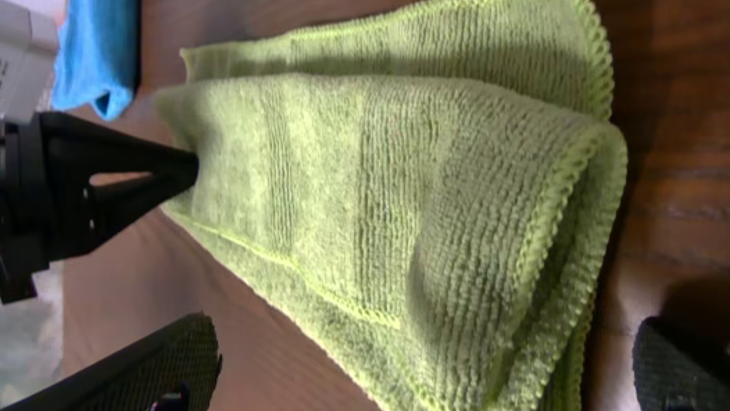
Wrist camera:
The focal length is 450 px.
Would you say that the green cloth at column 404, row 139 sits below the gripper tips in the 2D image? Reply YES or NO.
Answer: NO
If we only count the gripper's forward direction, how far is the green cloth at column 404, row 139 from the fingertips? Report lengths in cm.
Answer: 4.0 cm
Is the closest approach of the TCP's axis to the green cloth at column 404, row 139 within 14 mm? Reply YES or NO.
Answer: NO
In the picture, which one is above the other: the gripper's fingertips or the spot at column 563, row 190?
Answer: the spot at column 563, row 190
